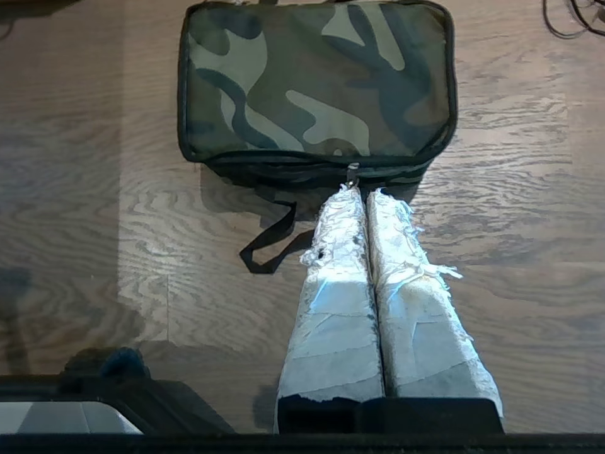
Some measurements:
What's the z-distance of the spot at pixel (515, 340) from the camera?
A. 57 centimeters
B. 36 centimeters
A
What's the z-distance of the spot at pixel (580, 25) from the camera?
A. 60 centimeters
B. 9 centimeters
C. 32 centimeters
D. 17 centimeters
A
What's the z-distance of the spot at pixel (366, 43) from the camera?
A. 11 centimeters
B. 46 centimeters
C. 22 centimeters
B
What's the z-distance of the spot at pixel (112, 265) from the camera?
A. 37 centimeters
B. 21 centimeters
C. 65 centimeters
C
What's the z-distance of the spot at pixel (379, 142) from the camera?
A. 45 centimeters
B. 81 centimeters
A
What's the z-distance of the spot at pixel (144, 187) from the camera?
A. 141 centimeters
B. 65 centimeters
B
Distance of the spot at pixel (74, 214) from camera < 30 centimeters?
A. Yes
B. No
B
